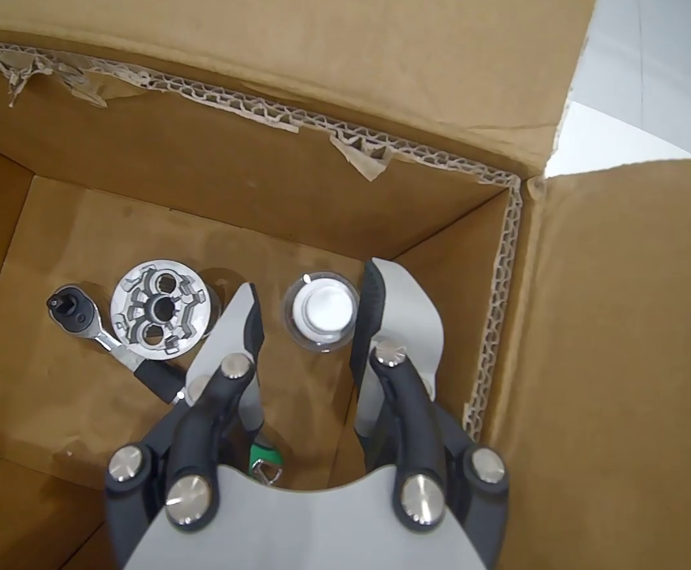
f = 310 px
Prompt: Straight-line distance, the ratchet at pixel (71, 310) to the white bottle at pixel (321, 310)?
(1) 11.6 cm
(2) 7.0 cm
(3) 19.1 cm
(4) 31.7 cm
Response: 3

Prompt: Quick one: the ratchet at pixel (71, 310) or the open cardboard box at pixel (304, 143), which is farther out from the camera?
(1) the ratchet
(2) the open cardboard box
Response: 1

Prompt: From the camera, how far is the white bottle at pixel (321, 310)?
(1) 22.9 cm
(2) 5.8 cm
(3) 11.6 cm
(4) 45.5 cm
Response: 3

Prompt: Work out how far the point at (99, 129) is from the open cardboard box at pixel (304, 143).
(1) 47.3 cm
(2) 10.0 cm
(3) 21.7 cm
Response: 2

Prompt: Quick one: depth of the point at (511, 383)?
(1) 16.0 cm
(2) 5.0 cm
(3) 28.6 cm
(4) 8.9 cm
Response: 4

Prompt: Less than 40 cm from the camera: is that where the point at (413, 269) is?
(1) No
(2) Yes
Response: 2

